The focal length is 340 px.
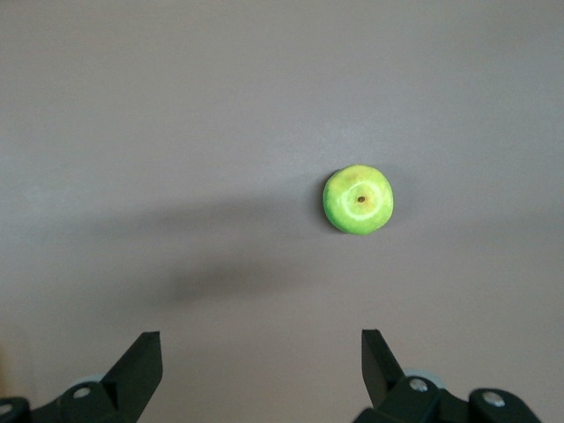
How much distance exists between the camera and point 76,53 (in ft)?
1.357

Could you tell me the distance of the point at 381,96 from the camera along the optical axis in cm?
42.8

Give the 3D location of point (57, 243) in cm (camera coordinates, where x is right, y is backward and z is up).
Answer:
(-29.0, -43.2, -3.9)

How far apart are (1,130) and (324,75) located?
0.407 metres

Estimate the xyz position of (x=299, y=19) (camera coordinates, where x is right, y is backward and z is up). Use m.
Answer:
(0.019, -0.417, 0.238)

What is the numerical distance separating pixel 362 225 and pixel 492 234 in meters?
0.200

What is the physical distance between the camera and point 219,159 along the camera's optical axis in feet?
1.408

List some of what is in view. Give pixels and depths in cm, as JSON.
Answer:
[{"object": "apple", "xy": [357, 198], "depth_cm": 37.7}]

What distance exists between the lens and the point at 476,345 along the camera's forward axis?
45.8 centimetres

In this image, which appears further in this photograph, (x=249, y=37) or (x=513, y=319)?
(x=513, y=319)

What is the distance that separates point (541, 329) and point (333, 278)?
29.4cm

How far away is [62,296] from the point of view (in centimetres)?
43.8

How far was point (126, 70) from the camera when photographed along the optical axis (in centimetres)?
41.7

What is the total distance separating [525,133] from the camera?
1.429 ft

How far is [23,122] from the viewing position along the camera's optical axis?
0.419m

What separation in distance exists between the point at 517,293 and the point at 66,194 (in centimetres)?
60.4

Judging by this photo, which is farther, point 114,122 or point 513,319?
point 513,319
